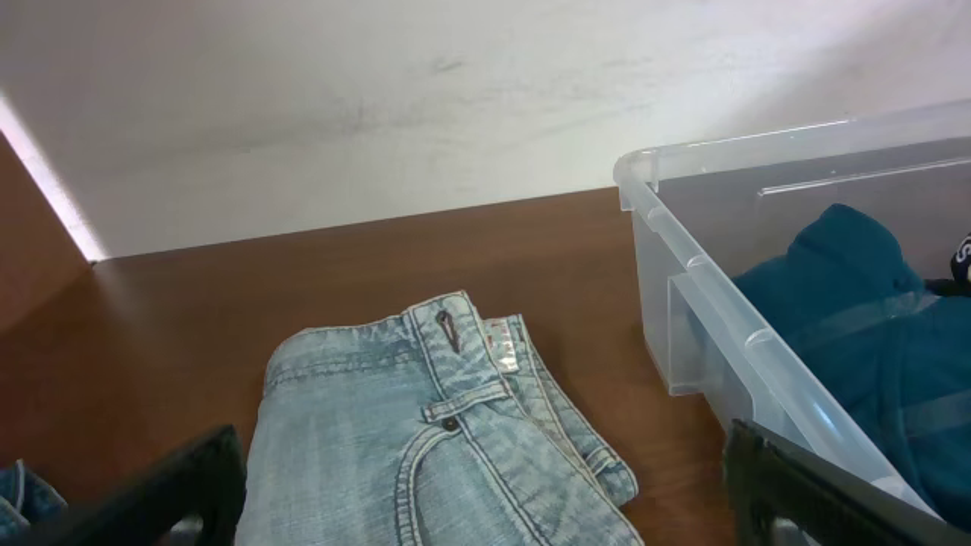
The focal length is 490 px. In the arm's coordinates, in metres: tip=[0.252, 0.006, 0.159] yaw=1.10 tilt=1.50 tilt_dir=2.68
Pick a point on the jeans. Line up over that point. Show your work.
Jeans: pixel (440, 440)
Going straight down, the gripper lands: below the image
Offset right in the image ≈ -0.044 m
Offset up in the image ≈ 0.119 m
Image right, in the arm's axes = (cos(yaw), sin(yaw)) = (cos(1.10), sin(1.10)) = (0.454, 0.891)
Image up, in the arm's axes = (-sin(yaw), cos(yaw)) = (-0.891, 0.454)
Move = offset right · image right + offset up · image up = -0.044 · (0.454, 0.891) + 0.119 · (-0.891, 0.454) = (-0.126, 0.015) m
New position = tip + move = (0.252, 0.006) + (-0.126, 0.015) = (0.126, 0.021) m
Length of the move = √((-0.126)² + 0.015²) = 0.127 m
Lined up before moving (within 0.02 m)? 0.127 ≥ 0.02, so no
